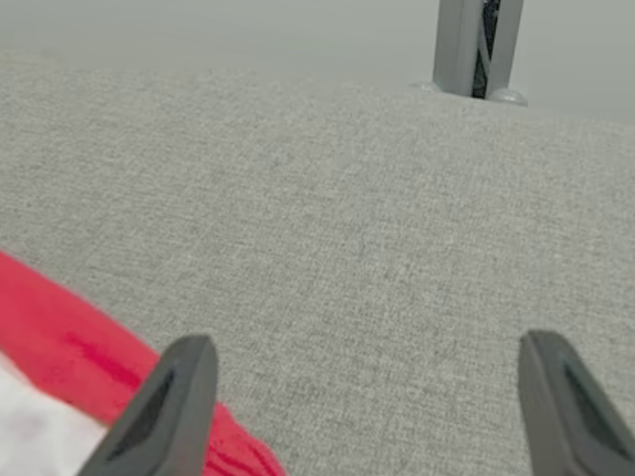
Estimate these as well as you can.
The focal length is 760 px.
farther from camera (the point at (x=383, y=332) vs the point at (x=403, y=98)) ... the point at (x=403, y=98)
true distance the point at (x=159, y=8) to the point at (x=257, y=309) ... 21.2 in
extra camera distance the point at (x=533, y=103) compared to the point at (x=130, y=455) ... 22.2 in
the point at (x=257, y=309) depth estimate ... 8.6 in
